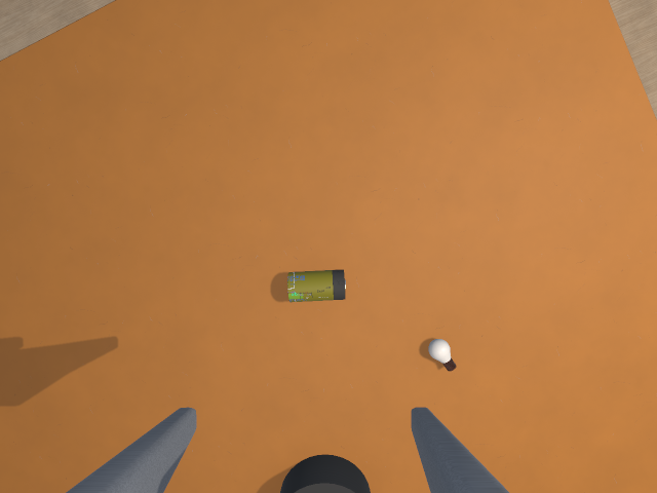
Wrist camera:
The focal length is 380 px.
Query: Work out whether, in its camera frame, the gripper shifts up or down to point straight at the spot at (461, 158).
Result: up
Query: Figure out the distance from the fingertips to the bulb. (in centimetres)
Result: 32.2 centimetres
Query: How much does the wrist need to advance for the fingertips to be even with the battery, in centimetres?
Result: 27.2 centimetres
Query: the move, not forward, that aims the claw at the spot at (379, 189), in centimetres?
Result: 6.2 centimetres right, 9.1 centimetres up
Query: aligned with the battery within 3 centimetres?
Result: yes
